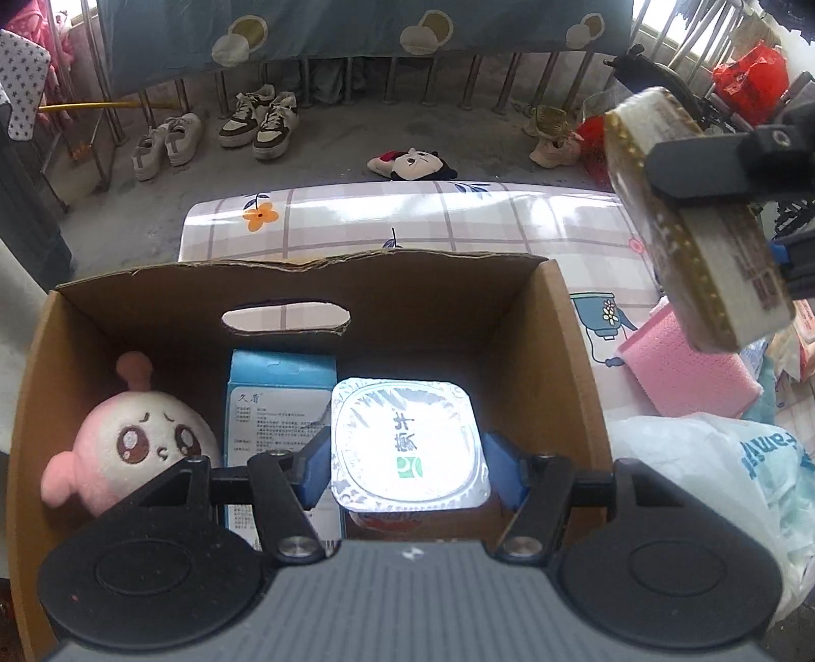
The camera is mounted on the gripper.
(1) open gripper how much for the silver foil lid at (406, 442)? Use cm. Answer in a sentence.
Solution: The silver foil lid at (406, 442) is roughly 5.2 centimetres across.
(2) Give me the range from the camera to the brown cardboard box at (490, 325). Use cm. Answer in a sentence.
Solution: The brown cardboard box at (490, 325) appears at a camera distance of 23.0 centimetres.
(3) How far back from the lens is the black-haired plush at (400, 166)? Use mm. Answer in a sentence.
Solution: From the lens, the black-haired plush at (400, 166) is about 896 millimetres away.
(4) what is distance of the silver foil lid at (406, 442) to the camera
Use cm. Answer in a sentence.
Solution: The silver foil lid at (406, 442) lies at roughly 12.9 centimetres from the camera.
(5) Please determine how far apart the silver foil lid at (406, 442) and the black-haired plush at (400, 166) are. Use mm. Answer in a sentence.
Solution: A string stretched from the silver foil lid at (406, 442) to the black-haired plush at (400, 166) would measure 913 millimetres.
